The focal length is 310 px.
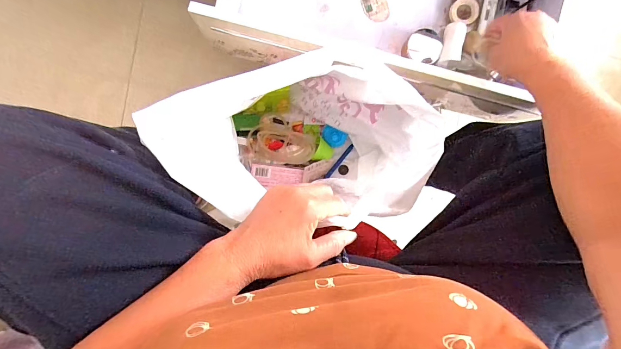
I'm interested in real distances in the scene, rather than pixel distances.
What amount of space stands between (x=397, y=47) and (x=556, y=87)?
1.019 ft

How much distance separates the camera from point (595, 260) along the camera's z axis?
0.262m

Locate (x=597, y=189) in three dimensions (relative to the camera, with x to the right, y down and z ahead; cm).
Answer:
(25.5, 1.3, 27.6)

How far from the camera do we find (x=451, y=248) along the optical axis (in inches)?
14.83

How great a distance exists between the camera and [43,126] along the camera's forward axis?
0.880 ft

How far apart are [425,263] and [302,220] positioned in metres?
0.181

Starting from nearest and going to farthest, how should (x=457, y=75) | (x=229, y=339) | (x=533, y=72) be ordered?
(x=229, y=339)
(x=533, y=72)
(x=457, y=75)

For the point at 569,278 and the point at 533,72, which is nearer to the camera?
the point at 569,278

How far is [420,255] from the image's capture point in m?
0.383

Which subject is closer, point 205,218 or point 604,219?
point 604,219

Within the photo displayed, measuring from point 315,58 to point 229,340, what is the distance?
35.8 centimetres

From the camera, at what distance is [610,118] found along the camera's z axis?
27.9 centimetres

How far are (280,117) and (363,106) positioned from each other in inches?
8.70

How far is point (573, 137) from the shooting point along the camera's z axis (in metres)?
0.300

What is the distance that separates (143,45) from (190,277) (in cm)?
66.0

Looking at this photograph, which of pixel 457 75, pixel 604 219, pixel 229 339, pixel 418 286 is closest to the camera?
pixel 229 339

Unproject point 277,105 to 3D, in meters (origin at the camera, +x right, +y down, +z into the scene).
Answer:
(-0.077, -0.160, 0.723)

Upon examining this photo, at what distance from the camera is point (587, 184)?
28.5cm

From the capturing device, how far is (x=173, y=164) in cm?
36.5

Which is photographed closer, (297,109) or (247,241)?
(247,241)

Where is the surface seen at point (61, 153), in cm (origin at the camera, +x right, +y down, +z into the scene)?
(-20.7, -1.8, 25.8)

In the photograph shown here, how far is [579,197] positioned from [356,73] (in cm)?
29.2

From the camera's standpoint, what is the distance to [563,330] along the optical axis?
12.17 inches
